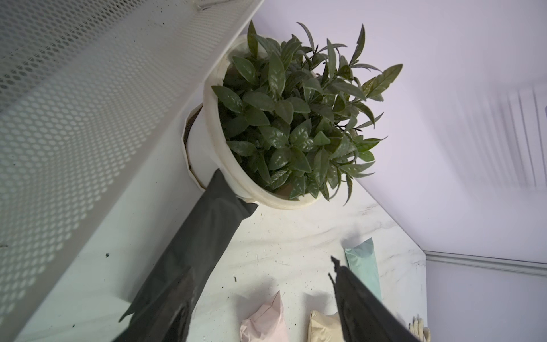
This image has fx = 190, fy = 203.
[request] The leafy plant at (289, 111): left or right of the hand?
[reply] right
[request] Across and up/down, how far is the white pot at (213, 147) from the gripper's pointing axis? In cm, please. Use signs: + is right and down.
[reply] [-4.2, -3.5]
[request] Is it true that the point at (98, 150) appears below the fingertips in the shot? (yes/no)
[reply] No
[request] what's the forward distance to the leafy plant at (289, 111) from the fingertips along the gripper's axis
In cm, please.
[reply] 7.2
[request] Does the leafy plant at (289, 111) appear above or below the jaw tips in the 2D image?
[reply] Above
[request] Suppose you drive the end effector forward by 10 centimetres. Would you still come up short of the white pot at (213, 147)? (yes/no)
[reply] No
